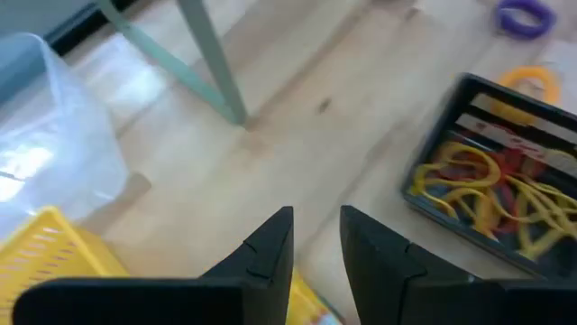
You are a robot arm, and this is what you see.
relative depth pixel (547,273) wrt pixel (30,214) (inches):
-2.3
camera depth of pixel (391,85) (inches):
11.2
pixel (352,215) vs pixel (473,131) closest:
pixel (352,215)
